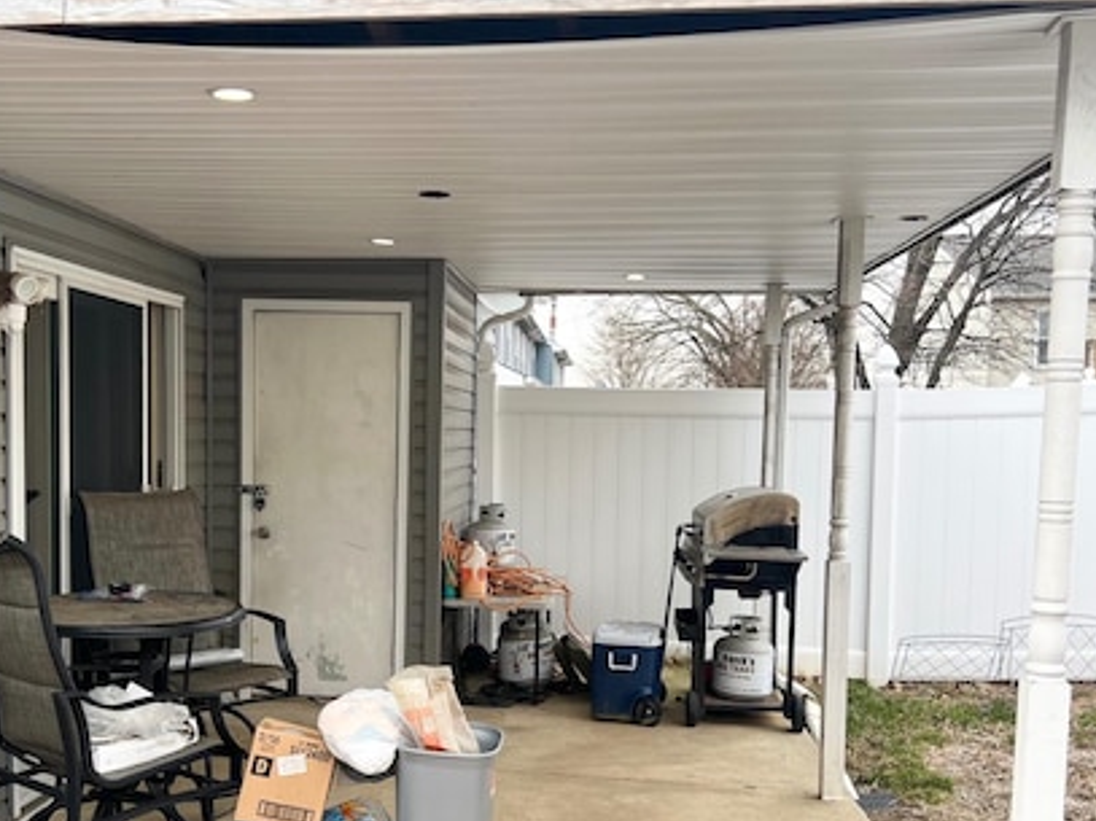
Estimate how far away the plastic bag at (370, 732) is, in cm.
326.6
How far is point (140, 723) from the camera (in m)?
3.45
